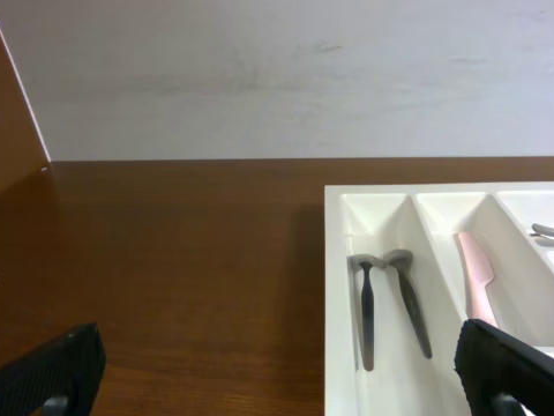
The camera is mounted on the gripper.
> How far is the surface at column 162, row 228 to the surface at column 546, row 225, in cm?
Approx. 43.5 cm
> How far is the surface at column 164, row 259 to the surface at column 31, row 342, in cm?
Approx. 13.9 cm
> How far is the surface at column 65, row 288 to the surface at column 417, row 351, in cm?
Approx. 33.9 cm
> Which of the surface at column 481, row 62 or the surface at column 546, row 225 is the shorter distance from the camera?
The surface at column 546, row 225
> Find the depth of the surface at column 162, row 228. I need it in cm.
Approx. 46.9 cm
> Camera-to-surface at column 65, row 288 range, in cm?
Approx. 38.3 cm
